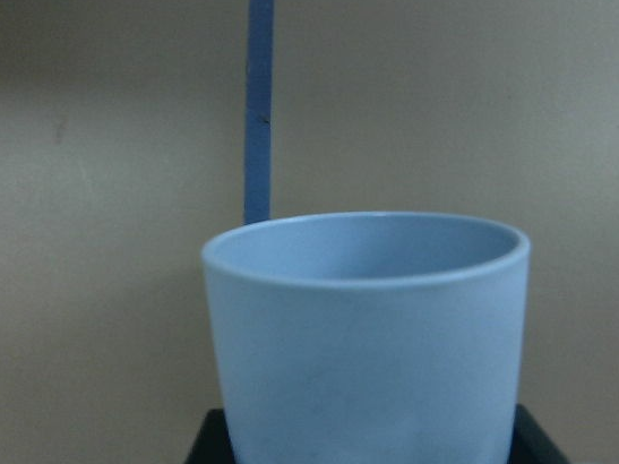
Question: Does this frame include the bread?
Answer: no

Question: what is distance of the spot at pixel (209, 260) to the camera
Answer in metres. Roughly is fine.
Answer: 0.17 metres

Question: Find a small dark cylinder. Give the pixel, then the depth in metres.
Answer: not in the image

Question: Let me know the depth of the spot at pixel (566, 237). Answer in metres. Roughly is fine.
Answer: 0.22 metres

